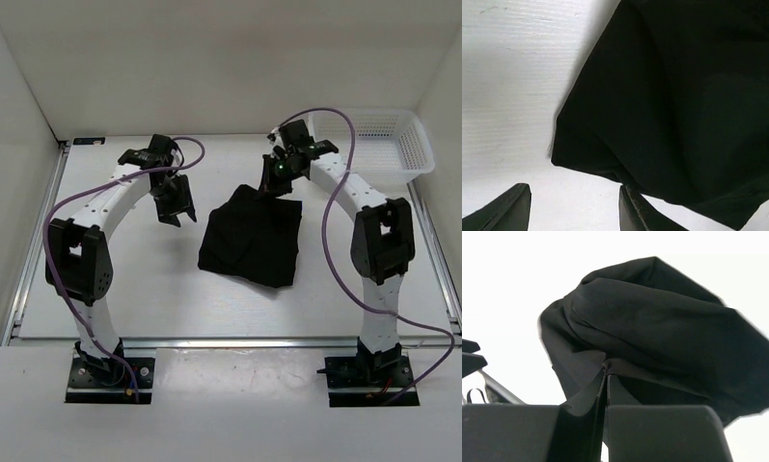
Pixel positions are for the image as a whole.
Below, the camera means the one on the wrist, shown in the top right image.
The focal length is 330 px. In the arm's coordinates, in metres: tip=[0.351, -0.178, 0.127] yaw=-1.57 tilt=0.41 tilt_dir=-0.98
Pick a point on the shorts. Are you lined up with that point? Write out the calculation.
Shorts: at (718, 110)
Where the gripper would land: (524, 85)
Error right in the picture ≈ 0.114 m
Error up in the picture ≈ -0.005 m
Picture right, in the arm's axes = (cos(yaw), sin(yaw)) = (cos(-1.57), sin(-1.57)) = (0.001, -1.000)
Picture up, in the arm's axes = (-sin(yaw), cos(yaw)) = (1.000, 0.001)
Move = error right * picture right + error up * picture up = 0.114 * (0.001, -1.000) + (-0.005) * (1.000, 0.001) = (-0.005, -0.114) m
Goal = tip + move = (0.351, -0.178) + (-0.005, -0.114) = (0.346, -0.292) m
Distance to move = sqrt((-0.005)^2 + (-0.114)^2) = 0.114 m
Lined up (within 0.02 m)? 0.114 >= 0.02, so no
